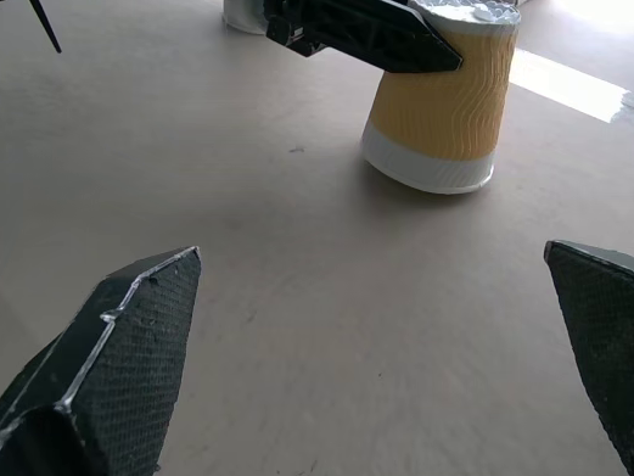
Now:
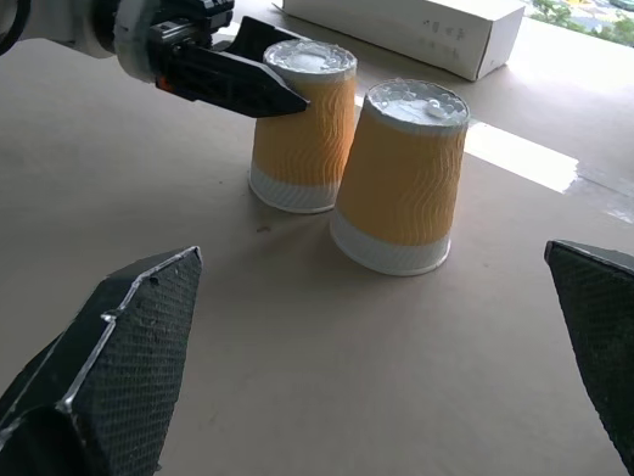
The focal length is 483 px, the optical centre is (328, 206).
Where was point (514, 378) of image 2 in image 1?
[546, 291]
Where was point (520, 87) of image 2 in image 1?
[562, 14]
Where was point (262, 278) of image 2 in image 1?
[295, 194]
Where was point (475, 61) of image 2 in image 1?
out of view
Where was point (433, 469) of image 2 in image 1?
[463, 370]
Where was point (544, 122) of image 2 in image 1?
[587, 49]
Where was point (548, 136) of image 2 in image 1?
[590, 64]
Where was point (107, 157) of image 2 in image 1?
[140, 80]
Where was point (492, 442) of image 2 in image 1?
[522, 348]
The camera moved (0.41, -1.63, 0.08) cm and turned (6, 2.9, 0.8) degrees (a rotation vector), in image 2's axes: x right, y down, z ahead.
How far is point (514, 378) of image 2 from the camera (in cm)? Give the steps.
Same point in image 1: (546, 291)
Lens distortion: small
Without the rotation = (546, 291) rotated by (-6, -2.9, -0.8) degrees = (523, 339)
Disparity in y = 339 - 378 = -39 px
Pixels from centre = 339 - 206 = 133 px
Depth = (focal length * move down - pixels from centre * move ahead) / disparity = (483 * (-1.63) - 133 * 0.08) / (-39) = (-787.29 - 10.64) / (-39) = -797.93 / (-39) = 20.5 cm
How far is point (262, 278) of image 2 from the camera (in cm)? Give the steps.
Same point in image 1: (295, 194)
Lens distortion: small
Without the rotation = (295, 194) rotated by (-6, -2.9, -0.8) degrees = (270, 245)
Disparity in y = 245 - 278 = -33 px
Pixels from centre = 245 - 206 = 39 px
Depth = (focal length * move down - pixels from centre * move ahead) / disparity = (483 * (-1.63) - 39 * 0.08) / (-33) = (-787.29 - 3.12) / (-33) = -790.41 / (-33) = 24.0 cm
